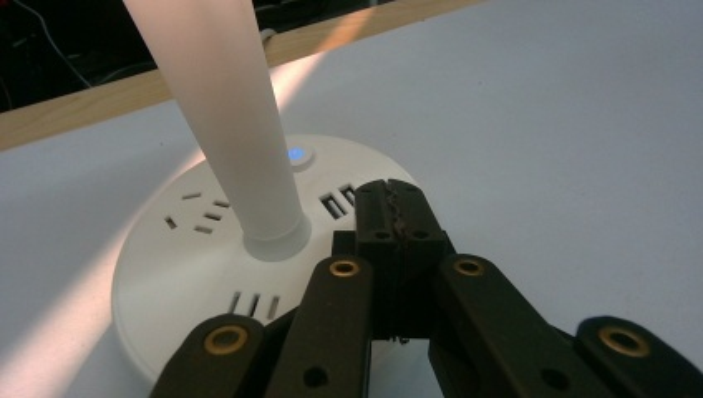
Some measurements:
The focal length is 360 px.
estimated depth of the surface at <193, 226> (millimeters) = 136
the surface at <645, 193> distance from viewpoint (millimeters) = 174
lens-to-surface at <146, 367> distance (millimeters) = 103
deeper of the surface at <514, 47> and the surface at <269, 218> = surface at <514, 47>
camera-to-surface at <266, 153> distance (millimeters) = 97
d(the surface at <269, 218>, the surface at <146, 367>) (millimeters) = 55
